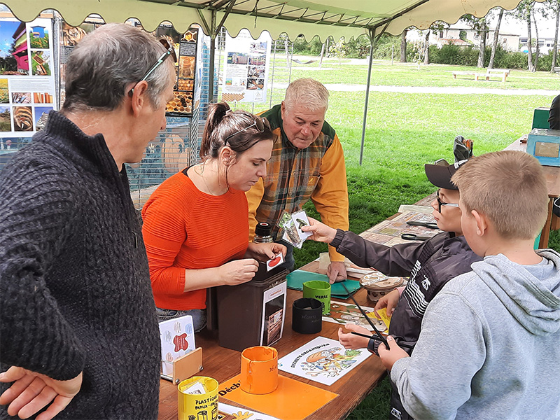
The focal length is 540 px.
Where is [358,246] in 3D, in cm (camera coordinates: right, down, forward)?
(34, 16, 238)

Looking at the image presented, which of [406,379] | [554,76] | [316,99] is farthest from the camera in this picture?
[554,76]

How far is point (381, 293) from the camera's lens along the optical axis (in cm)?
255

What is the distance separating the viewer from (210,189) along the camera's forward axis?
205 cm

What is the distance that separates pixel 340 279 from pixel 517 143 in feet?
14.5

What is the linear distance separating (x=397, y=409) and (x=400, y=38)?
21.2 m

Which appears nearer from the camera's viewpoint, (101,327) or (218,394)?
(101,327)

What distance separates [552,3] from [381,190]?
1680 cm

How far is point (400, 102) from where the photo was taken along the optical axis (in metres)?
17.2

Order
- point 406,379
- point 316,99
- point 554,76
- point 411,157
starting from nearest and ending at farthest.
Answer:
point 406,379
point 316,99
point 411,157
point 554,76

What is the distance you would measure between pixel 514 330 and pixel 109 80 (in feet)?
3.41

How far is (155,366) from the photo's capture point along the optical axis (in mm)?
1220

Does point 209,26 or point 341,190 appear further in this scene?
point 209,26

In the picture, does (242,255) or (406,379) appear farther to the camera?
(242,255)

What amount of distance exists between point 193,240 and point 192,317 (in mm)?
285

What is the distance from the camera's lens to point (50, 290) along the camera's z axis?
984 mm

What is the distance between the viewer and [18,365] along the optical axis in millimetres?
875

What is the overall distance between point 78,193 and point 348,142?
11.7m

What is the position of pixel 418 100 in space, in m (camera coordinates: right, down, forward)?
(4.44, -3.52, 17.41)

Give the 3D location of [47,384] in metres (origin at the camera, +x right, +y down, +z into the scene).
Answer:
(-0.43, 0.33, 1.01)

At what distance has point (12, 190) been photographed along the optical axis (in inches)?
35.5

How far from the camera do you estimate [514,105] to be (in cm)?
1652

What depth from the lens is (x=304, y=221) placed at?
2375 millimetres
